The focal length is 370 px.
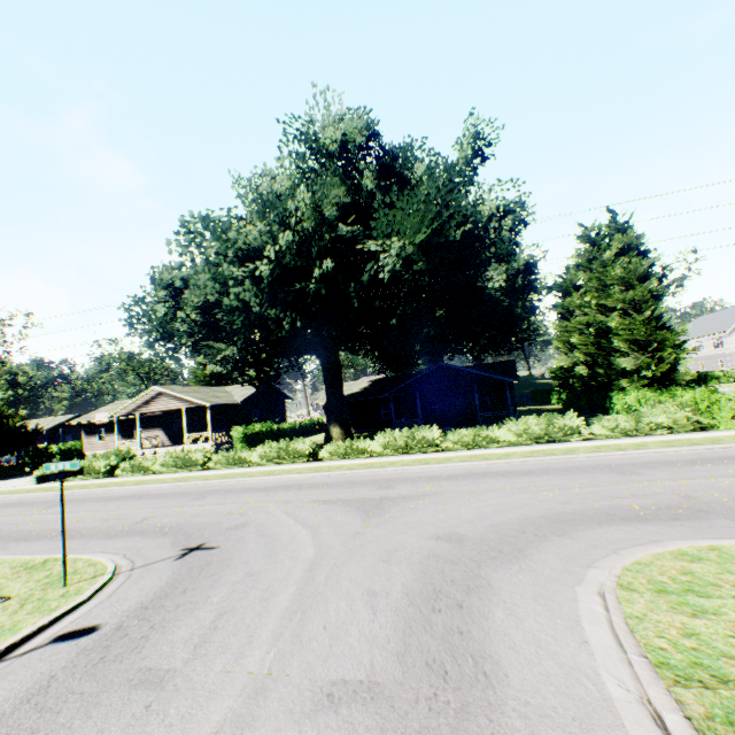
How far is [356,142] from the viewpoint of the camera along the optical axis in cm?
2255

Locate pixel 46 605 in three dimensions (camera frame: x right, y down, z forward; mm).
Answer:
(-6090, 4521, 6973)

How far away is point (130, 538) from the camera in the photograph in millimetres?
10977

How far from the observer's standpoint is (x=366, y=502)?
39.1ft

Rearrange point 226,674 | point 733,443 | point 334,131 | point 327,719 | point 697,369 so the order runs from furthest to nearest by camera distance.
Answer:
point 697,369, point 334,131, point 733,443, point 226,674, point 327,719

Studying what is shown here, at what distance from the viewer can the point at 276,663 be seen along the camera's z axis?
480cm

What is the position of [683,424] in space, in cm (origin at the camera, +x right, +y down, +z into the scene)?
(1505, 270, 1748)

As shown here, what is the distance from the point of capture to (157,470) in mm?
23500

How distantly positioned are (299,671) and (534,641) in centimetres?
300

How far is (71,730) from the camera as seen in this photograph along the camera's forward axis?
4090 millimetres

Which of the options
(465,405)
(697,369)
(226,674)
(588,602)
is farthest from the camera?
(697,369)

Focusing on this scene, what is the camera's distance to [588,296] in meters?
33.8

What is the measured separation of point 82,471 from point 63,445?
4183 centimetres

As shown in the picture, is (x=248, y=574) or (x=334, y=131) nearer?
(x=248, y=574)

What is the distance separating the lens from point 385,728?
3678 millimetres

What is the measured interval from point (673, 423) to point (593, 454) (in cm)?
630

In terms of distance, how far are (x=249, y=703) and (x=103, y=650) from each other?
2978 mm

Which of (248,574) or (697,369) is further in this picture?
(697,369)

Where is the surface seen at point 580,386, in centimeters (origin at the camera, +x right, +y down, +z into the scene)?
(2150, 191, 3709)

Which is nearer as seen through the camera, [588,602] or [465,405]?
[588,602]

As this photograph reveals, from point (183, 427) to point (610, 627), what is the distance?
134 ft

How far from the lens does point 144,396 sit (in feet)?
112

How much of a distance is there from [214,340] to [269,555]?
18803 mm
